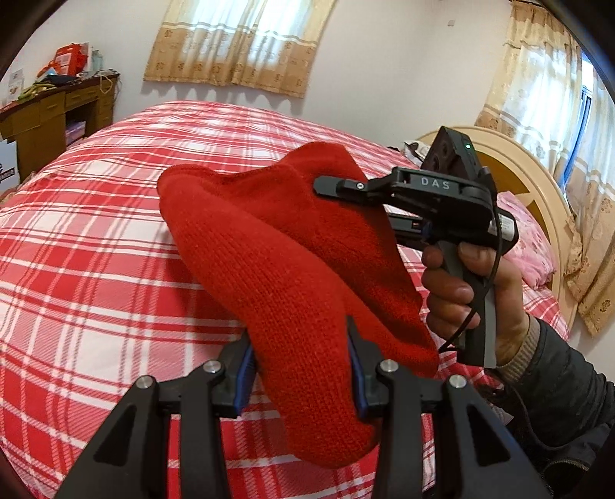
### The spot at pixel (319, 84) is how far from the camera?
160.6 cm.

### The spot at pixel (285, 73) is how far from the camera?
146.3 cm.

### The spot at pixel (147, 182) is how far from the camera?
29.2 cm.

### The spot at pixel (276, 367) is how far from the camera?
8.8 cm.

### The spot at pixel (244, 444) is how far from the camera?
11.2 cm.

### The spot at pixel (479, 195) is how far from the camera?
9.8 cm.

